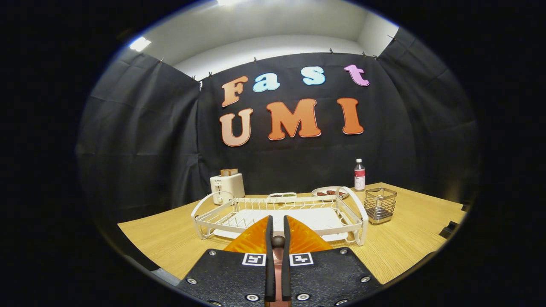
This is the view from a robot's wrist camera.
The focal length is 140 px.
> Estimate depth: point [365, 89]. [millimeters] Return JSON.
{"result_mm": 797}
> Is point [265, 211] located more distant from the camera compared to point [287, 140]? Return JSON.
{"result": false}
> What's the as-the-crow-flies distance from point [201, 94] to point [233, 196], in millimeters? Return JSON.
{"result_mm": 1124}
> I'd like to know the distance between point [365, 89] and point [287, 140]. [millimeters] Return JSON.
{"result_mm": 812}
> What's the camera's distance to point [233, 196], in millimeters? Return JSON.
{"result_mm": 626}
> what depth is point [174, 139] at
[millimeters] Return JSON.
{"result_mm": 818}
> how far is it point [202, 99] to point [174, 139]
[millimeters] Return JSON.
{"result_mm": 530}
